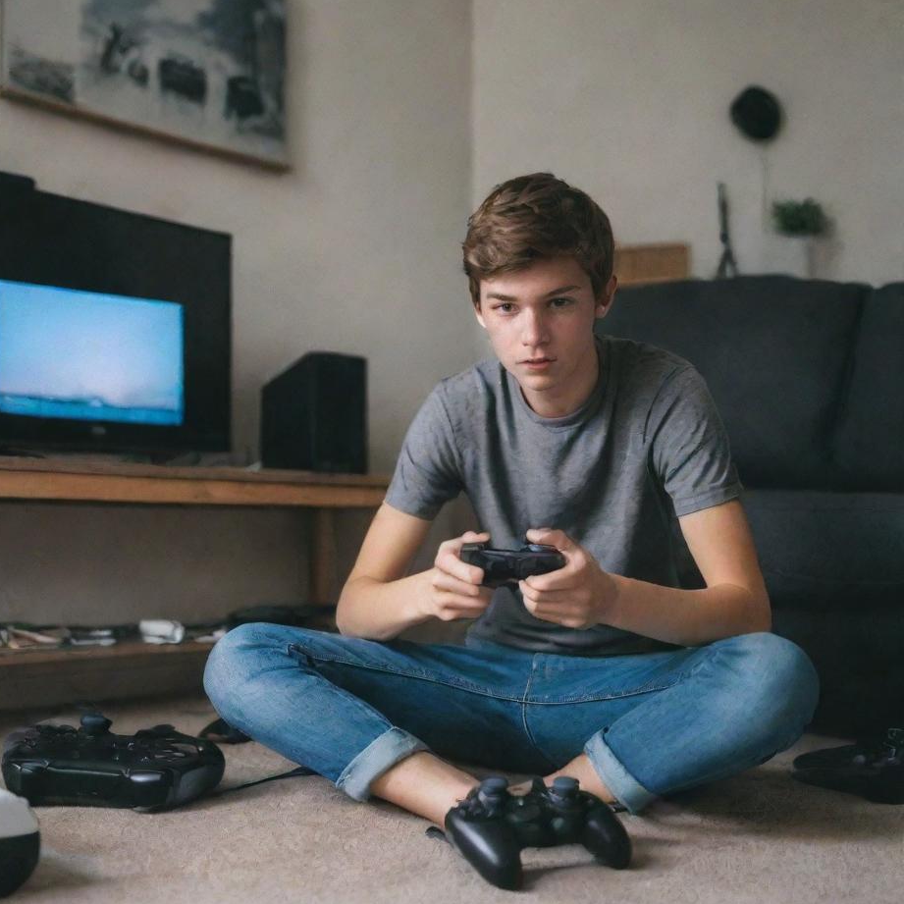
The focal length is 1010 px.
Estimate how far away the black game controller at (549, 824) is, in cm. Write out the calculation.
Edge pixels: (449, 842), (613, 810)
Physical size ≈ 16.6 cm
Apparent size = √((613 - 449)² + (842 - 810)²) = 167 px
Depth = focal length · physical size / apparent size = 1010 · 16.6 / 167 = 100.4 cm
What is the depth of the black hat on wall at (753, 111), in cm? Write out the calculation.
Edge pixels: (756, 85), (756, 145)
Physical size ≈ 18.5 cm
Apparent size = 145 - 85 = 60 px
Depth = focal length · physical size / apparent size = 1010 · 18.5 / 60 = 311.4 cm
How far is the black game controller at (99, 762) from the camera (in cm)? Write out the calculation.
Edge pixels: (1, 757), (224, 768)
Physical size ≈ 28.1 cm
Apparent size = √((224 - 1)² + (768 - 757)²) = 223 px
Depth = focal length · physical size / apparent size = 1010 · 28.1 / 223 = 127.3 cm
